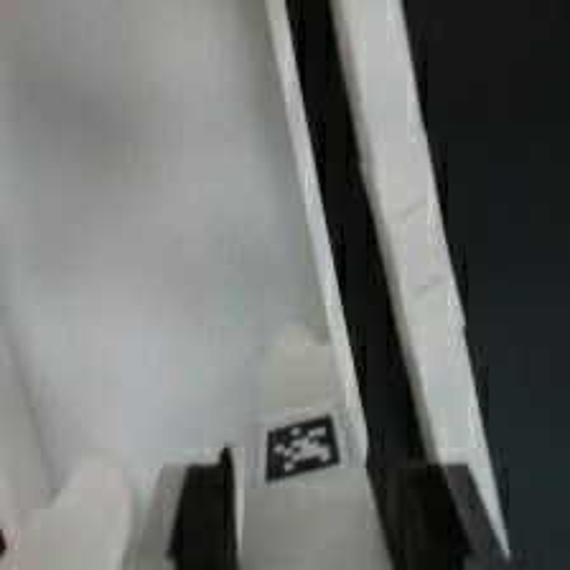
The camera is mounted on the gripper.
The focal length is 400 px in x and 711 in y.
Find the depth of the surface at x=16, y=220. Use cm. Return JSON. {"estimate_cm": 14.5}
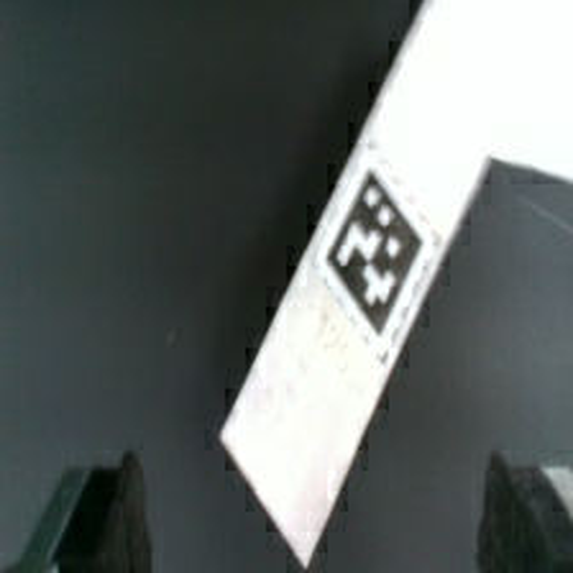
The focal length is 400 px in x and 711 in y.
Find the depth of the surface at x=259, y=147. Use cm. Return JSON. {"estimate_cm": 14.6}
